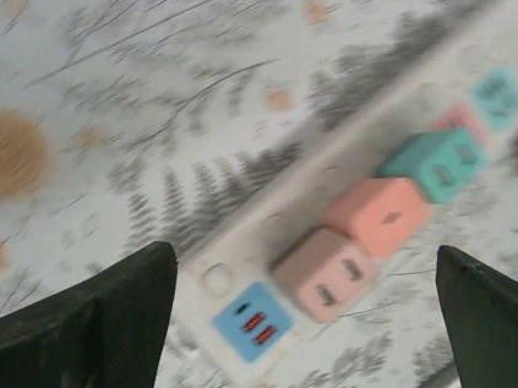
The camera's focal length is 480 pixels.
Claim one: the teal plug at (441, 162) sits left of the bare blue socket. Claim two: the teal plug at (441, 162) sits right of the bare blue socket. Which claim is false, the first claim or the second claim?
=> The first claim.
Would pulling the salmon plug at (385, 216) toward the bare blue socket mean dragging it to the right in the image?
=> No.
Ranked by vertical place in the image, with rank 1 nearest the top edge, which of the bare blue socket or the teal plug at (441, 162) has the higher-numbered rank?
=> The bare blue socket.
